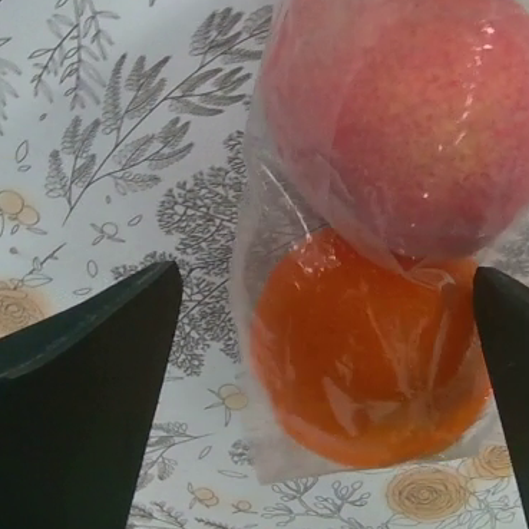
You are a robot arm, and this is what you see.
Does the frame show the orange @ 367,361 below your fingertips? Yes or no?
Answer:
Yes.
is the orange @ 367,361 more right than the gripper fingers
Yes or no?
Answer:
yes
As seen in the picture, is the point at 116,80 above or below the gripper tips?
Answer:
In the picture, the point at 116,80 is above the gripper tips.
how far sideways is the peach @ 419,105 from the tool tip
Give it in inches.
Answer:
0.8 in to the right or so.
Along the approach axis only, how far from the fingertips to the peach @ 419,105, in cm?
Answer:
Roughly 0.8 cm ahead of the tips.
